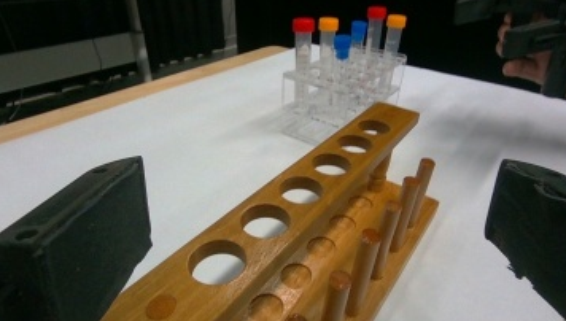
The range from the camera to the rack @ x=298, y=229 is 15.5 centimeters.
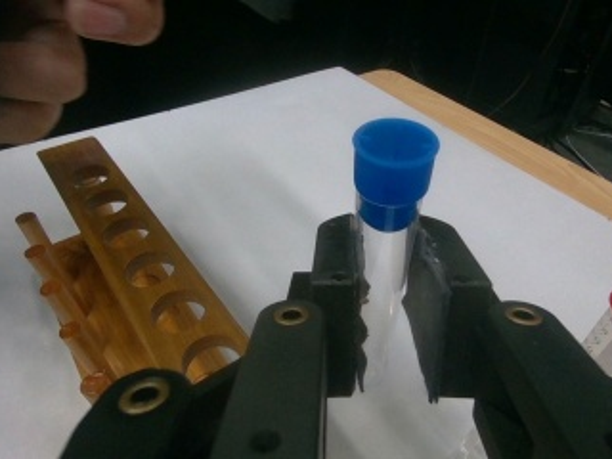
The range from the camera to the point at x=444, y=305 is 7.4 centimeters.
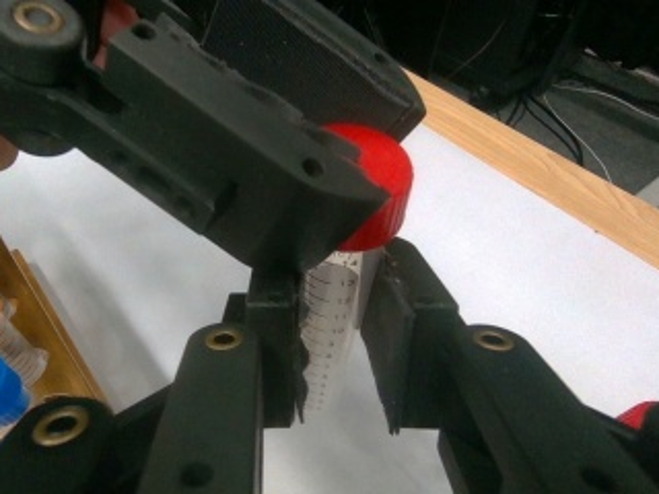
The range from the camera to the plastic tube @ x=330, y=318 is 11.5 centimeters.
